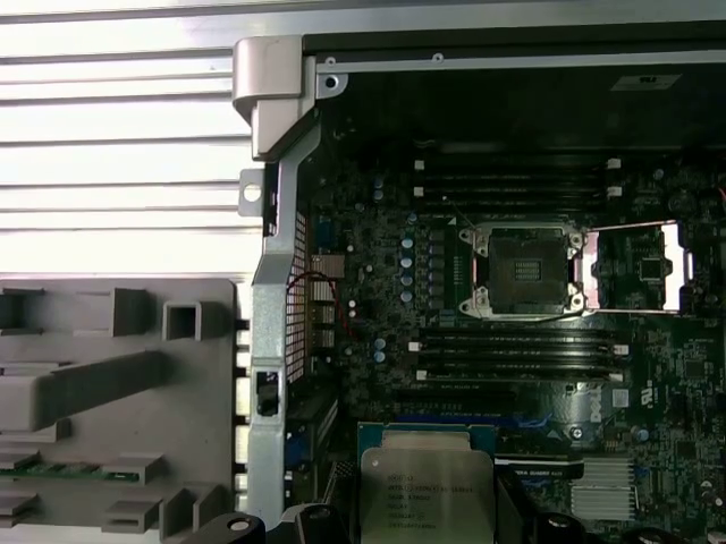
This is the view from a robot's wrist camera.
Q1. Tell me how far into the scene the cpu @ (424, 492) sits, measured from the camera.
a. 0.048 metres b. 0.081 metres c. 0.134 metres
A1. c

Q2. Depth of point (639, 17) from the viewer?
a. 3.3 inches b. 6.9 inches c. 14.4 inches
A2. c

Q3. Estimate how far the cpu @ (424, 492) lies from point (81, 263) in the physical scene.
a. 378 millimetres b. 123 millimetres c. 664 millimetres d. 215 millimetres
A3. a

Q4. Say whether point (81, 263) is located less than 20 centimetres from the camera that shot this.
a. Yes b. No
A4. b

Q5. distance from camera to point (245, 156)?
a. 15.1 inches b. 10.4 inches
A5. a

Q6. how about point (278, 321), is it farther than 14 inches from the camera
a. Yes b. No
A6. b

